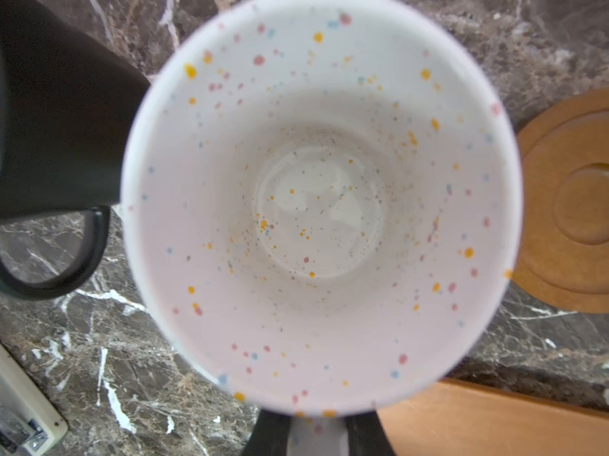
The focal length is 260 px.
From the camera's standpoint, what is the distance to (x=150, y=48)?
182 millimetres

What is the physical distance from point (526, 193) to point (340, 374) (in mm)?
141

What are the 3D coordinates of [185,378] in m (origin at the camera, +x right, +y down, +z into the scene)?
(-0.096, 0.114, 0.211)

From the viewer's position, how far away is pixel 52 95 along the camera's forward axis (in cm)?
8.6

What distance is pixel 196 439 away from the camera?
21.7cm

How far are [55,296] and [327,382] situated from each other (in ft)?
0.479

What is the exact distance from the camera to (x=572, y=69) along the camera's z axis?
0.132 metres

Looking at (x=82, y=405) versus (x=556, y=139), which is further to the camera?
(x=82, y=405)

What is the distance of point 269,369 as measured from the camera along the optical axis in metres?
0.068

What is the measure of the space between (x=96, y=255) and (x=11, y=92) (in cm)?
9.5

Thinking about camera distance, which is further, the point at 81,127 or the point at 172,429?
the point at 172,429

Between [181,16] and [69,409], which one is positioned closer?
[181,16]

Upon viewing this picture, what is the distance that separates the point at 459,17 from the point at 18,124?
0.654 feet

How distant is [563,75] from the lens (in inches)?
5.25

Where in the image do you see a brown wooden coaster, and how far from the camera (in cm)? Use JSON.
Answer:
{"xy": [599, 197], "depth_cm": 13.1}

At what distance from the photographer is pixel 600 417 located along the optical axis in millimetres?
143

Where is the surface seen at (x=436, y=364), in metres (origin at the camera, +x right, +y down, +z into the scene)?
(0.031, 0.030, 0.060)

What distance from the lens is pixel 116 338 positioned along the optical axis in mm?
221
